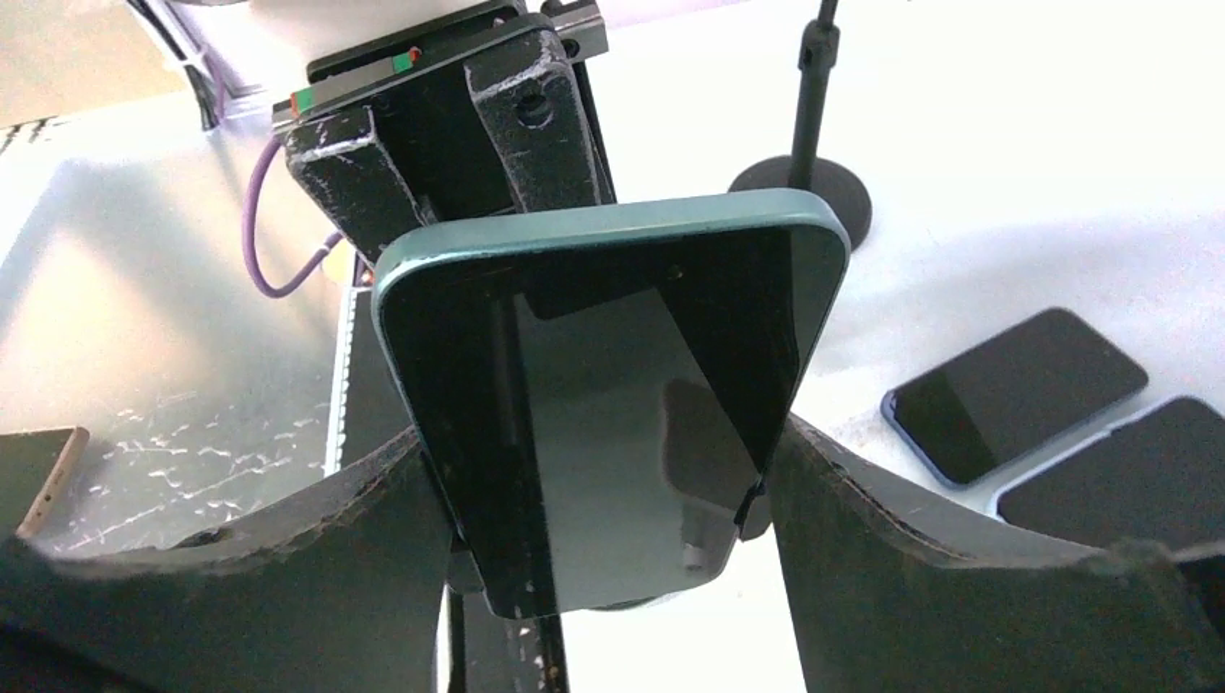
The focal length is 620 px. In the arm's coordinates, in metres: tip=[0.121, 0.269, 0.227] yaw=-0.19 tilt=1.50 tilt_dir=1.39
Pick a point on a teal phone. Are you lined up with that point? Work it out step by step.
Teal phone: pixel (575, 324)
Where the gripper would land, going straight down: (673, 622)
Offset right in the image ≈ 0.002 m
Offset up in the image ≈ -0.016 m, after correcting for the viewing angle (in raw pixels, the point is above the landing spot)
Image right, in the arm's axes = (cos(yaw), sin(yaw)) = (cos(-0.19), sin(-0.19)) = (0.982, -0.189)
Image up, in the arm's axes = (-sin(yaw), cos(yaw)) = (0.189, 0.982)
Move = offset right × image right + offset up × image up = 0.002 × (0.982, -0.189) + (-0.016) × (0.189, 0.982) = (-0.001, -0.016) m
Goal = tip + move = (0.121, 0.269) + (-0.001, -0.016) = (0.120, 0.253) m
Distance to move = √((-0.001)² + (-0.016)²) = 0.016 m
Lined up (within 0.02 m)? 0.016 < 0.02, so yes
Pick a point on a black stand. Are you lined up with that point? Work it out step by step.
Black stand: pixel (802, 172)
Where the gripper would land, going straight down: (673, 622)
Offset right in the image ≈ 0.113 m
Offset up in the image ≈ 0.296 m
Image right, in the arm's axes = (cos(yaw), sin(yaw)) = (cos(-0.19), sin(-0.19)) = (0.982, -0.189)
Image up, in the arm's axes = (-sin(yaw), cos(yaw)) = (0.189, 0.982)
Move = offset right × image right + offset up × image up = 0.113 × (0.982, -0.189) + 0.296 × (0.189, 0.982) = (0.167, 0.269) m
Goal = tip + move = (0.121, 0.269) + (0.167, 0.269) = (0.288, 0.538) m
Distance to move = √(0.167² + 0.269²) = 0.317 m
Lined up (within 0.02 m)? 0.317 ≥ 0.02, so no
